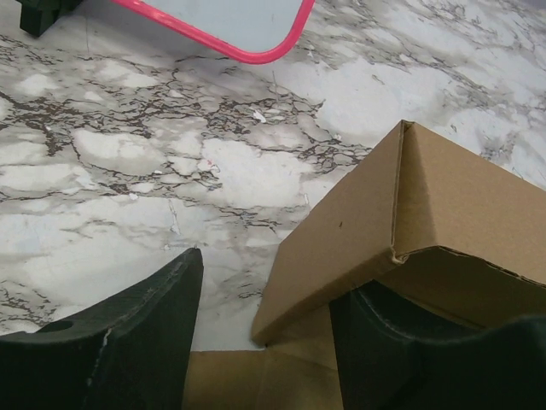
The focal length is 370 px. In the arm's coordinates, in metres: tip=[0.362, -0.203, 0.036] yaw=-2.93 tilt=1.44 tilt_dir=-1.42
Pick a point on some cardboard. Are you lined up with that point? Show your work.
Cardboard: at (431, 222)
Spot straight below the gripper: (241, 276)
Gap right in the image ~ 0.017 m
Gap up in the image ~ -0.018 m (measured in the arm's xy plane; from this camera angle, the point appears above the landing spot)
Image right, in the arm's axes = (cos(yaw), sin(yaw)) = (cos(-2.93), sin(-2.93)) = (-0.978, -0.210)
Image up, in the arm's axes = (-sin(yaw), cos(yaw)) = (0.210, -0.978)
Move = gap right * image right + gap up * image up = 0.017 * (-0.978, -0.210) + (-0.018) * (0.210, -0.978) = (-0.020, 0.014) m
Target = tip + move = (0.362, -0.203) + (-0.020, 0.014) = (0.342, -0.189) m
Length of the move = sqrt((-0.020)**2 + 0.014**2) = 0.024 m
Lined up (within 0.02 m)? 0.024 >= 0.02, so no
